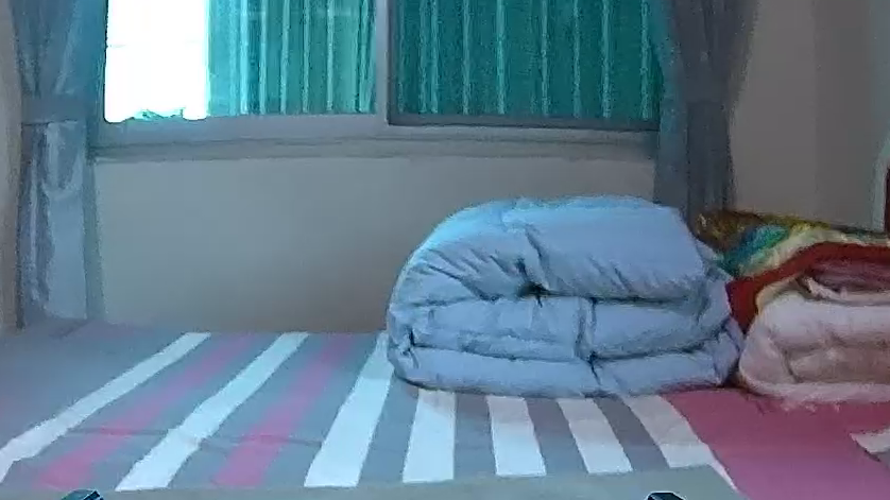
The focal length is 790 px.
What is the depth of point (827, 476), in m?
0.813
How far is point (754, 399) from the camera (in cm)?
111.2
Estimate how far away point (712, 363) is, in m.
1.183
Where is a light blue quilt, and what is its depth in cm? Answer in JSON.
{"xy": [574, 295], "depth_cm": 120.9}
